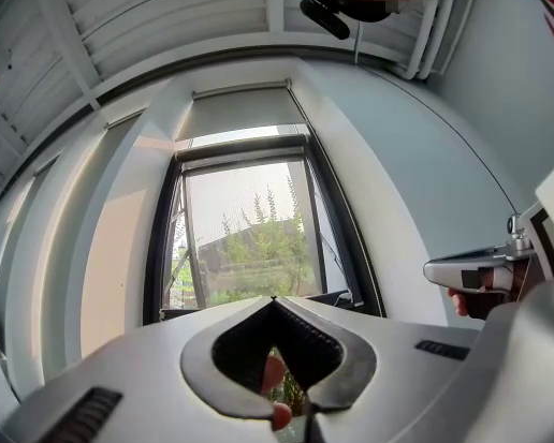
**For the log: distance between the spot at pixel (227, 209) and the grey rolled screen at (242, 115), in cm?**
55.6

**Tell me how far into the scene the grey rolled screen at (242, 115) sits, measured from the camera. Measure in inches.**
32.4

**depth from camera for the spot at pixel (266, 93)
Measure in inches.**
37.7

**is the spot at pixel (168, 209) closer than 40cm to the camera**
No

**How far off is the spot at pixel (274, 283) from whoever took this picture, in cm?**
80.6

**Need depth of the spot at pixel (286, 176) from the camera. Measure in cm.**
85.4

